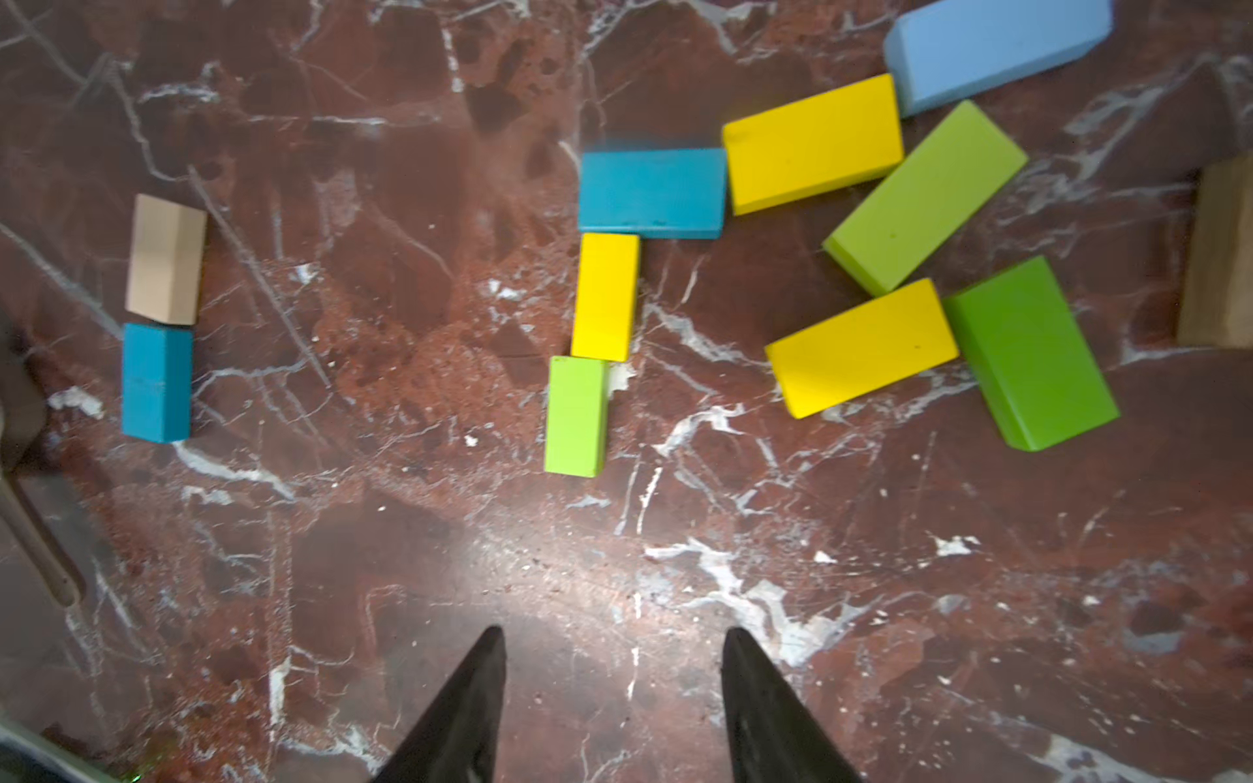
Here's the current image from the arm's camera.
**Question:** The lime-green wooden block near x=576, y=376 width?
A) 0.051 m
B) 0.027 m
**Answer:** B

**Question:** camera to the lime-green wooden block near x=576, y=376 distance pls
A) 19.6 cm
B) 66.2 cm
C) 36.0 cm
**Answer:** A

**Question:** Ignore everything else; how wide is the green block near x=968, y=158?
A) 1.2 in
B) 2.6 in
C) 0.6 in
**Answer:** A

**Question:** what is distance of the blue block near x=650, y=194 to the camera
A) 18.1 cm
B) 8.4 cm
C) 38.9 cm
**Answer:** A

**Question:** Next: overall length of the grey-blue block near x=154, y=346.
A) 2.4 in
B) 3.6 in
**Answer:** A

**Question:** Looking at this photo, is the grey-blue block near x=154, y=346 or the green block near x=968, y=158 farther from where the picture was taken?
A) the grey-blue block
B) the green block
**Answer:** A

